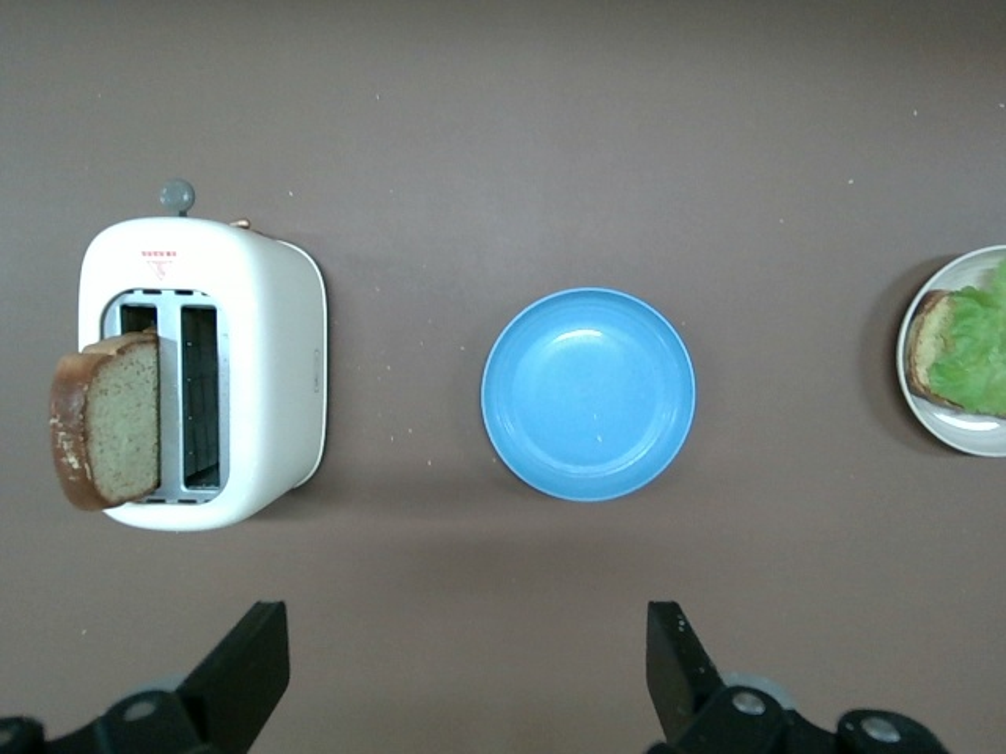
Which is the smaller object in reality, the slice or the blue plate seen at [588, 380]?
the slice
Which direction, right or left, would a robot push the blue plate seen at [588, 380] to get it to the white toaster?
left
Versus the slice, is the blue plate seen at [588, 380] further right or further left in the image?
right
